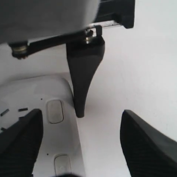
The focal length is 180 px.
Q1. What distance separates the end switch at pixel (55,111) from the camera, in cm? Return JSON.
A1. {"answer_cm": 14.9}

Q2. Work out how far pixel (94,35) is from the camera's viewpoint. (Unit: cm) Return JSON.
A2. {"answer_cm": 11.8}

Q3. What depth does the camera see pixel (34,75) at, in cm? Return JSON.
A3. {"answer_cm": 18.5}

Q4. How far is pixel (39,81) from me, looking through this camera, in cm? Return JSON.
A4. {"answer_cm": 15.6}

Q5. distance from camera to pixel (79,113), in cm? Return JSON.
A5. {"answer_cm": 15.7}

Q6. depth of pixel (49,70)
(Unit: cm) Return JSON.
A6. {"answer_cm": 18.8}

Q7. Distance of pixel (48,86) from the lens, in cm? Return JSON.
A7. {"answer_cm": 15.5}

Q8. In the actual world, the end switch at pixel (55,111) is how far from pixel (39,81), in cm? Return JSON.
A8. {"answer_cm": 3.0}

